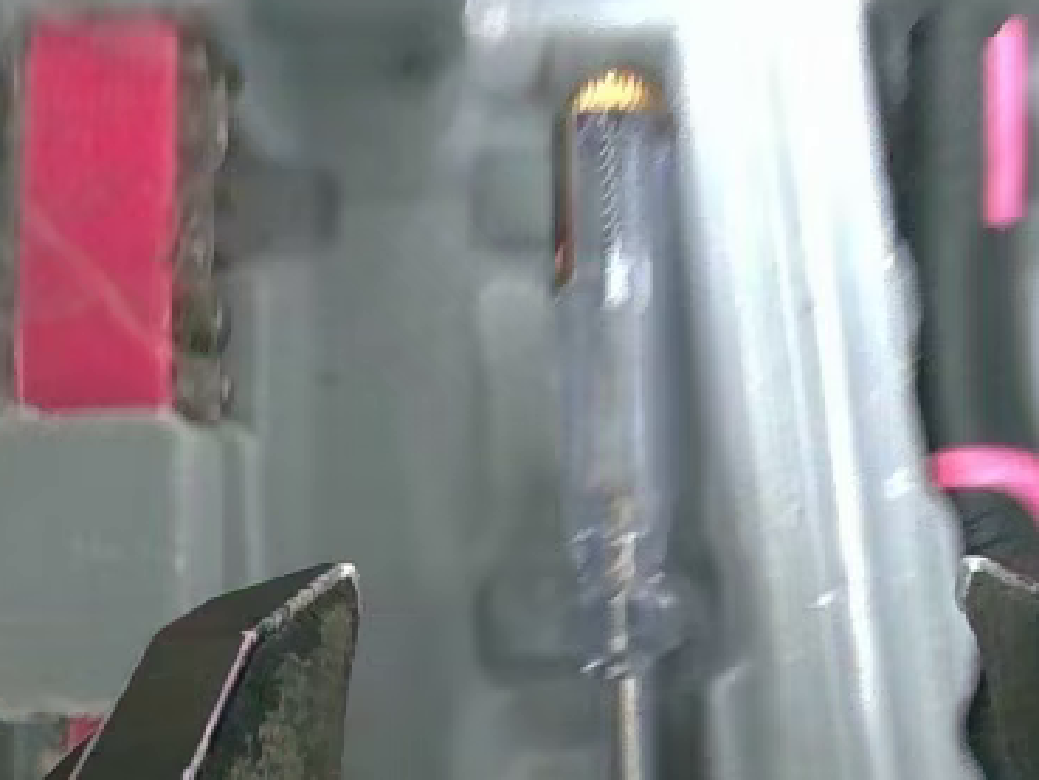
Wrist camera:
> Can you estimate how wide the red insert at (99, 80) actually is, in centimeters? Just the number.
1.6
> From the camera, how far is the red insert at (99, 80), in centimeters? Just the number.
12.1
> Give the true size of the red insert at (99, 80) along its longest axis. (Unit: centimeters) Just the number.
4.4
